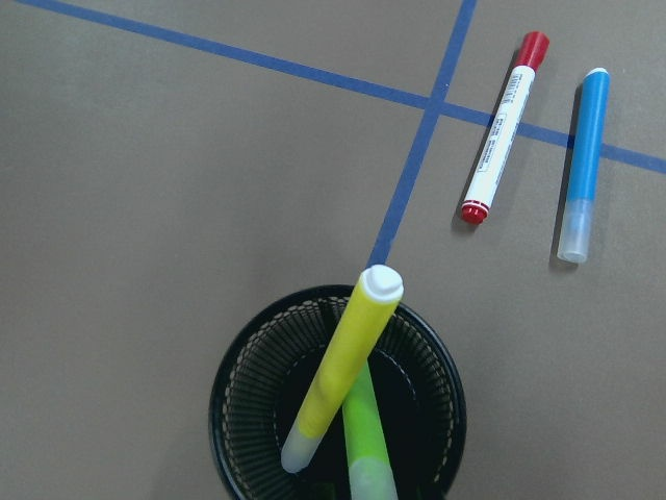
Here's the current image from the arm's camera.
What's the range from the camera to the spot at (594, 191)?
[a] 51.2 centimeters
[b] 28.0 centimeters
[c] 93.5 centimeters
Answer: b
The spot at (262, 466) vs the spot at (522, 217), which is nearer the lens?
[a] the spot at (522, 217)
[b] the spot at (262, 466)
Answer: b
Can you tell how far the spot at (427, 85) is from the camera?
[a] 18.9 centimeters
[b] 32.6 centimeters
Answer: b
